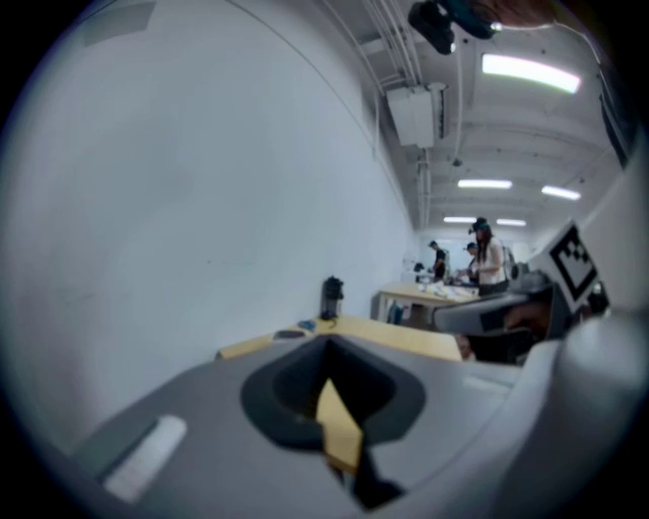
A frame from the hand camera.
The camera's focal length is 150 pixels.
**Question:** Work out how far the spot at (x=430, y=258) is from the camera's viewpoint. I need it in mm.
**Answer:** It's 4939 mm away.

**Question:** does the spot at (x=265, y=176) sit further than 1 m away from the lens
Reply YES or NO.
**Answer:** NO.

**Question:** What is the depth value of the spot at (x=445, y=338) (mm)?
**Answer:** Somewhere near 484 mm.

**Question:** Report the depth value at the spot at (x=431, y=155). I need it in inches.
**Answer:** Depth: 95.6 in.

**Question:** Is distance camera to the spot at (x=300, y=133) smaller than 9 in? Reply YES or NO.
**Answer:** NO.

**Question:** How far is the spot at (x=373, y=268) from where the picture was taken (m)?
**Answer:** Approximately 1.405 m.

